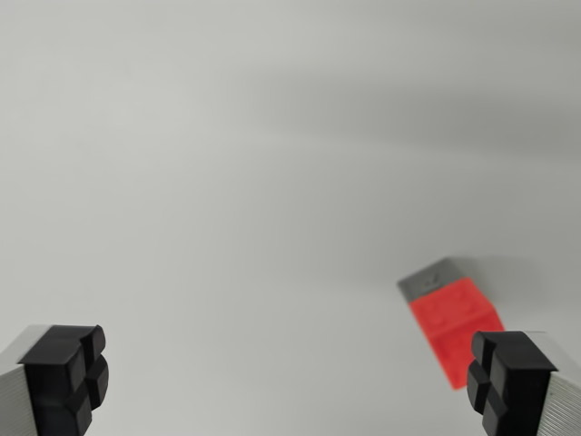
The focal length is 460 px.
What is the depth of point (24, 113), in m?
0.405
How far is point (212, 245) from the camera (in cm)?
43.9
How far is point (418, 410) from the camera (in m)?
0.490
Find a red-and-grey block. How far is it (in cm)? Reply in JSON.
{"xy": [450, 309], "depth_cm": 36.3}
